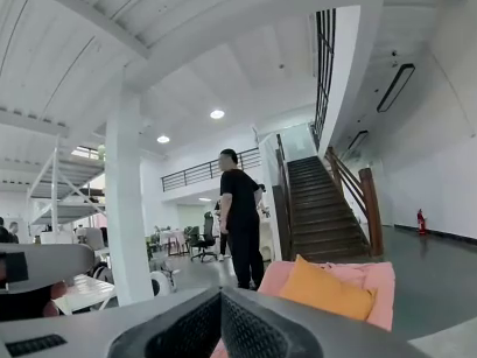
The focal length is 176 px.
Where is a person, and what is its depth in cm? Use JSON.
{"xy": [236, 216], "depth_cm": 184.8}
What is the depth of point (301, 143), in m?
6.51
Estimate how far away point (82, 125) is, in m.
1.95
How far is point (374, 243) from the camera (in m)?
1.98
